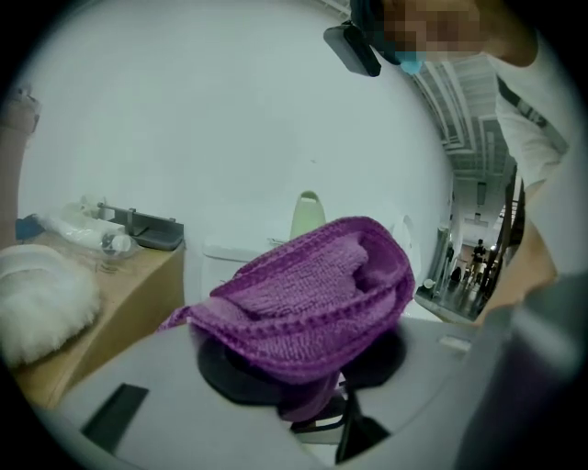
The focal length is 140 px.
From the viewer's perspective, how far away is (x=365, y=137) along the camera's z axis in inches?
24.02

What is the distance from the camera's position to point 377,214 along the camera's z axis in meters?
0.708

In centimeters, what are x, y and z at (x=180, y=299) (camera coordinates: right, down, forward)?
(-38.2, 22.1, 35.8)

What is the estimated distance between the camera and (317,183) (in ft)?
1.769

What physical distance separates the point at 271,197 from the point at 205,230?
25.4cm

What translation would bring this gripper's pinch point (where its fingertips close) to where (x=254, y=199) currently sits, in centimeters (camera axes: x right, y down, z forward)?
(-15.0, -17.2, 34.9)

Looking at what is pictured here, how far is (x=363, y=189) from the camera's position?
64.2 cm

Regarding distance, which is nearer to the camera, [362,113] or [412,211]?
[362,113]

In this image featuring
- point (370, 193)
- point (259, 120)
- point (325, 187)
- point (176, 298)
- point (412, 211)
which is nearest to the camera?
point (176, 298)

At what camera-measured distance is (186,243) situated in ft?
1.287

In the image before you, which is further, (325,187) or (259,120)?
(325,187)

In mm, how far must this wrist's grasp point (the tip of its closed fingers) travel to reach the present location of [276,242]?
245

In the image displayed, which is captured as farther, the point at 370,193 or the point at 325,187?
the point at 370,193

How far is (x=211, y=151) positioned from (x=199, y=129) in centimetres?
9.7

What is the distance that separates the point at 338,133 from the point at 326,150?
12.5cm

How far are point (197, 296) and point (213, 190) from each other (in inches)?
15.14

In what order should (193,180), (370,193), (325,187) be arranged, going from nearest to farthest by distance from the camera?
(193,180), (325,187), (370,193)

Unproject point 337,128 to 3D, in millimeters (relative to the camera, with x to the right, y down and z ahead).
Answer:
(198, -489, 539)

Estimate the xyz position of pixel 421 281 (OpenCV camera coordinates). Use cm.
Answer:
(129.9, 49.2, 109.4)

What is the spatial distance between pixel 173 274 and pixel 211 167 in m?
0.346

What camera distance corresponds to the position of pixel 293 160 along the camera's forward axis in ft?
1.602

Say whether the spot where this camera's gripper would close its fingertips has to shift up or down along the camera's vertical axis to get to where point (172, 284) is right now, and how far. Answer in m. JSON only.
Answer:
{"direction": "down", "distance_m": 0.085}

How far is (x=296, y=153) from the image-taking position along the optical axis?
1.600ft

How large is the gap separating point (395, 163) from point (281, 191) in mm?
819

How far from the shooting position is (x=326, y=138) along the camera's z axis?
52.5 cm

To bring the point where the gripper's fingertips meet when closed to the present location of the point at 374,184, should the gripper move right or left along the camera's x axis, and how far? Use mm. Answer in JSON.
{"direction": "right", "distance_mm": 422}

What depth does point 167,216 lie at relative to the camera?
358 mm
